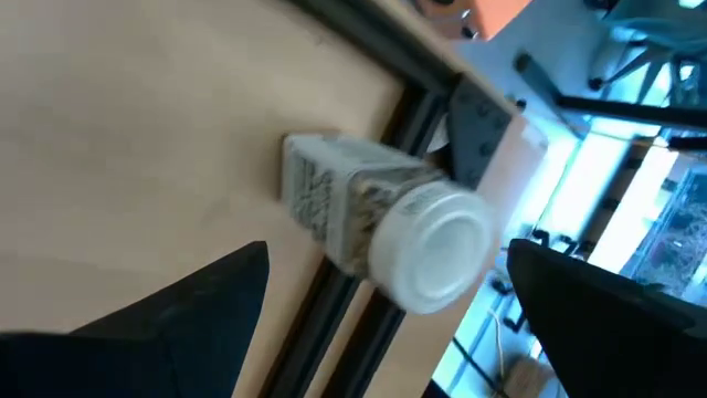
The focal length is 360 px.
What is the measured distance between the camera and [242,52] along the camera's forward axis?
6.63 inches

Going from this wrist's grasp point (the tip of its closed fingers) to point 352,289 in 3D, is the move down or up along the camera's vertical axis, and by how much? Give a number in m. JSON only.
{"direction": "down", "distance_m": 0.038}

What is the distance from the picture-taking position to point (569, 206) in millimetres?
1971

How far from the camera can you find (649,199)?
2.097 m

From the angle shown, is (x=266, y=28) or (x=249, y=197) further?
(x=249, y=197)

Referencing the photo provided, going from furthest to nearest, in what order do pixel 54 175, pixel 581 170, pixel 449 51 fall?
1. pixel 581 170
2. pixel 449 51
3. pixel 54 175

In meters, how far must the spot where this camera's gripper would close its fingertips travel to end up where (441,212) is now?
0.025

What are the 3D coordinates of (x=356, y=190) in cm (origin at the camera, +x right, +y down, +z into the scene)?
(0.1, -0.4, 13.3)

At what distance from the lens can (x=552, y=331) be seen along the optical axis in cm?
8.5

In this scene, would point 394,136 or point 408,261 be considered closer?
point 408,261

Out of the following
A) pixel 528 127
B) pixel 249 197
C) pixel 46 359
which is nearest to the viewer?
pixel 46 359

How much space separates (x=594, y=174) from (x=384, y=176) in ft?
7.543

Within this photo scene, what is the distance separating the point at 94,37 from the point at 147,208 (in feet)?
0.243

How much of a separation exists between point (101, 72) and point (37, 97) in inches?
0.95

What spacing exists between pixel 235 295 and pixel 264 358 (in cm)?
17.6

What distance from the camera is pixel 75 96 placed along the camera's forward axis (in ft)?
0.467

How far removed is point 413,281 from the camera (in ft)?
0.391

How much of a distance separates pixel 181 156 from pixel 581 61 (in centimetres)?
196.0

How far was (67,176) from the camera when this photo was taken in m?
0.149

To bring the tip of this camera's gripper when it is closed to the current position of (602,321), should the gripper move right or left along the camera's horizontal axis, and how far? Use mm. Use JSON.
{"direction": "right", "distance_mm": 39}

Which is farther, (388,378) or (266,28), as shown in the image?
(388,378)

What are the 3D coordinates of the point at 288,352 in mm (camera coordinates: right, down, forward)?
(-43, 100, 237)

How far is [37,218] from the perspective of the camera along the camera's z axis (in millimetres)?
149

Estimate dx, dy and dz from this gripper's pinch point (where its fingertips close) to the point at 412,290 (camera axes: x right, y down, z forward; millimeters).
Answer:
(9, 11, 11)

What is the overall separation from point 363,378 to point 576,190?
6.848 feet

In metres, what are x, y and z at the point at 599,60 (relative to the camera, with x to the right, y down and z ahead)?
(1.177, -0.673, 1.708)

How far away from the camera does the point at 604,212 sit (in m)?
2.156
